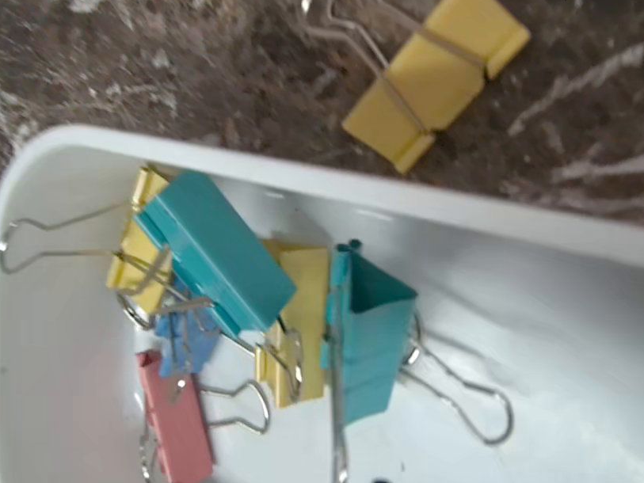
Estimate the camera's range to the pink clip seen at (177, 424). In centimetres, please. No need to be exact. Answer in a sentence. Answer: The pink clip seen at (177, 424) sits 22 centimetres from the camera.
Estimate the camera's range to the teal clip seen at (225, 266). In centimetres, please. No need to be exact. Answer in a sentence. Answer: The teal clip seen at (225, 266) sits 16 centimetres from the camera.
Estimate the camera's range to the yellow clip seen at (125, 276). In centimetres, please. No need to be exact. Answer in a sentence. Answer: The yellow clip seen at (125, 276) sits 21 centimetres from the camera.
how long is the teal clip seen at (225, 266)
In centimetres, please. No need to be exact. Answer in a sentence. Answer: The estimate for the length of the teal clip seen at (225, 266) is 5 centimetres.
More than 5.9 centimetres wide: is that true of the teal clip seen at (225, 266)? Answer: No
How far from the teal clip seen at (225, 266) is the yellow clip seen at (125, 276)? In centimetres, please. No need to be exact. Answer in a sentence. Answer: The vector from the yellow clip seen at (125, 276) to the teal clip seen at (225, 266) has a length of 7 centimetres.
